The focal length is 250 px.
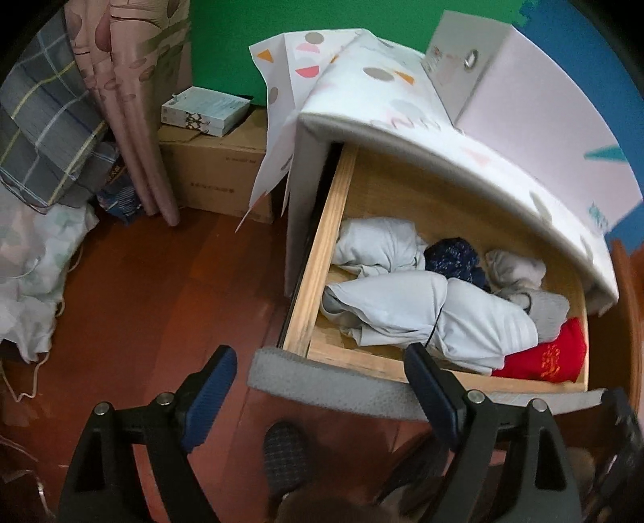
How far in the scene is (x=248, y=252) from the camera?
1.875 ft

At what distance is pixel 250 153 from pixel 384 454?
2.228 feet

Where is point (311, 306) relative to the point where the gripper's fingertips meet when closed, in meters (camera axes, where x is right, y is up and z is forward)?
(-0.004, 0.016, 0.021)

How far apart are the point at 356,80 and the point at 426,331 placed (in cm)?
21.2

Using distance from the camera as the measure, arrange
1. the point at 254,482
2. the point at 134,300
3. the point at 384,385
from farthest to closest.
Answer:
the point at 134,300, the point at 254,482, the point at 384,385

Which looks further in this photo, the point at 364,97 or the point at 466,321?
the point at 466,321

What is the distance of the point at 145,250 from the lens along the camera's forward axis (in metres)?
0.531

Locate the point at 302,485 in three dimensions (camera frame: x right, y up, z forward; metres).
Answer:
(-0.027, -0.364, 0.315)

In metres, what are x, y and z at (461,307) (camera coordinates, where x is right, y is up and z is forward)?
(0.115, -0.026, 0.174)

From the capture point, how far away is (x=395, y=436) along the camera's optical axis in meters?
0.451

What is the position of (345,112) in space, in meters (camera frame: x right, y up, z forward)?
(0.017, 0.101, 0.129)

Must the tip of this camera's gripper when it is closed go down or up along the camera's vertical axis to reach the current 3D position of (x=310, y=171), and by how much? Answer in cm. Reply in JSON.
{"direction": "up", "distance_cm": 11.4}

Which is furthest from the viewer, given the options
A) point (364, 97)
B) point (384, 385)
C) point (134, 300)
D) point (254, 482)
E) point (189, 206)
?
point (189, 206)

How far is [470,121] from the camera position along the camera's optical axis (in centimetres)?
14.0

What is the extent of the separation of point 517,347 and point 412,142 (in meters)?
0.191

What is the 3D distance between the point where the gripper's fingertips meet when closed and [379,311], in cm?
6.7

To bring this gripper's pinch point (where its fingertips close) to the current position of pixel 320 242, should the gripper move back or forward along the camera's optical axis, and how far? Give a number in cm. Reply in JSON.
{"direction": "forward", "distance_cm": 4.1}

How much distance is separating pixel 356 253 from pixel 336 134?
100mm

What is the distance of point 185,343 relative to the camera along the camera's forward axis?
468 mm

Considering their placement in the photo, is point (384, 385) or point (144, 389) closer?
point (384, 385)

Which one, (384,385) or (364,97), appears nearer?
(384,385)

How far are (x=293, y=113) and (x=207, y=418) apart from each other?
1.142 feet

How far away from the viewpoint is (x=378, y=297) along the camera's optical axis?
181mm

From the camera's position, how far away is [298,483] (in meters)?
0.313

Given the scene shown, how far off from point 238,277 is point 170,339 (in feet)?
0.703

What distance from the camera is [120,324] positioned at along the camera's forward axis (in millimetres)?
451

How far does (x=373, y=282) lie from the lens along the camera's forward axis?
0.608 ft
